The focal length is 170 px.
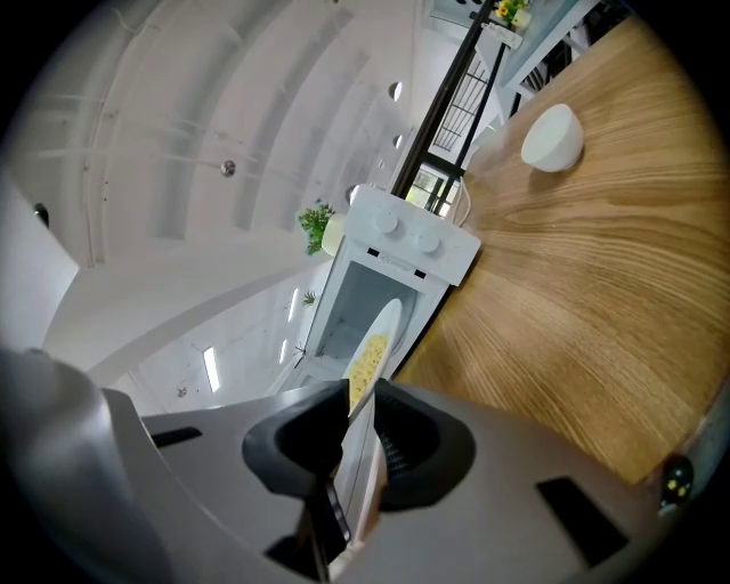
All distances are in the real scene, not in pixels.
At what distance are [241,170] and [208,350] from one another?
3.000 metres

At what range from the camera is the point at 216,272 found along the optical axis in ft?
5.105

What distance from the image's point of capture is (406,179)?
698mm

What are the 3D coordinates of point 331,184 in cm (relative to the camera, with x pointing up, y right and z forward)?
(317.9, -93.4, 433.0)

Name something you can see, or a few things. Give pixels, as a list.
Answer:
- plate [390,321]

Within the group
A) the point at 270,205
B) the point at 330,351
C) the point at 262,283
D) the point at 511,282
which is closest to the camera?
the point at 511,282

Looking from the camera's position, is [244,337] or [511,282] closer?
[511,282]

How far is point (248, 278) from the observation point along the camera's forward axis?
173.9 centimetres

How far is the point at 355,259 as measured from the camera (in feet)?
1.131

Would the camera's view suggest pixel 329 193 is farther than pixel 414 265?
Yes

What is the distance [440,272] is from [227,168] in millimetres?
2309

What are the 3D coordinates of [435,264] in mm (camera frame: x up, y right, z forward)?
(57, 126, 291)

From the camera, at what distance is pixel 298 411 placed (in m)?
0.065

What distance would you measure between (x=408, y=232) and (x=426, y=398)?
26.2cm

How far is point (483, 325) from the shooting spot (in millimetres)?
210

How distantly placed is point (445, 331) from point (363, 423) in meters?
0.278

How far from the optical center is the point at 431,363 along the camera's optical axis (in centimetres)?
30.2

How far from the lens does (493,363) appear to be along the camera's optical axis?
6.41 inches
